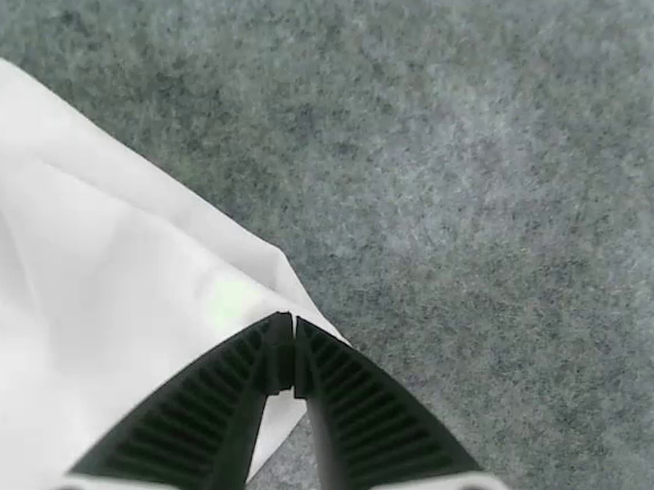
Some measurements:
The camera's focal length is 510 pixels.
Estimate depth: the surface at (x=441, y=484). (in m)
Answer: From the lens, the surface at (x=441, y=484) is about 0.07 m away.
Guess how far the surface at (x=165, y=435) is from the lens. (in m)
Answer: The surface at (x=165, y=435) has a depth from the camera of 0.08 m.
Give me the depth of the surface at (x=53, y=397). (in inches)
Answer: The surface at (x=53, y=397) appears at a camera distance of 5 in.
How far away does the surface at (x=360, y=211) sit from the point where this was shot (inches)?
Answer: The range from the camera to the surface at (x=360, y=211) is 6 in.
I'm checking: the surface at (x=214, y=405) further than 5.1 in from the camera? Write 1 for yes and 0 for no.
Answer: 0
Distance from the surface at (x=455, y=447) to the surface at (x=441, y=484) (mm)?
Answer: The 3D distance between the surface at (x=441, y=484) and the surface at (x=455, y=447) comes to 11 mm.
